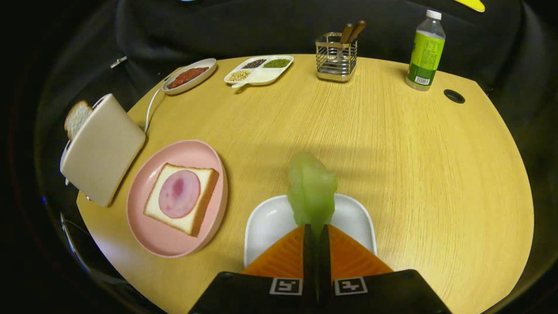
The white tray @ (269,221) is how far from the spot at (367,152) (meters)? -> About 0.166 meters
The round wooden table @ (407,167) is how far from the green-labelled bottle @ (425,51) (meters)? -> About 0.260 meters
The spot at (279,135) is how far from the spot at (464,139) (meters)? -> About 0.317 meters
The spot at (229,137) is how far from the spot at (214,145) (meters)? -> About 0.032 meters
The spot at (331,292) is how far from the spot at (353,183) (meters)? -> About 0.178 meters
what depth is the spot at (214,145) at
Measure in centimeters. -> About 32.4 centimeters
